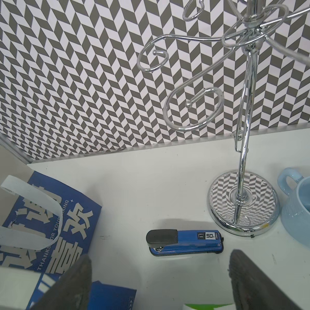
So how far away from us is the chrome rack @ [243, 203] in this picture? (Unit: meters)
0.380 meters
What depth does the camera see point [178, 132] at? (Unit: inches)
21.9 inches
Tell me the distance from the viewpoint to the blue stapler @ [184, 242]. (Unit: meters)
0.338 meters
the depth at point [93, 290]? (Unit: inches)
10.7 inches
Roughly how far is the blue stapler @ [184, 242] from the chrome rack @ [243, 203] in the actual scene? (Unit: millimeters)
150 millimeters
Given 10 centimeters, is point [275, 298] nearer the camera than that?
yes
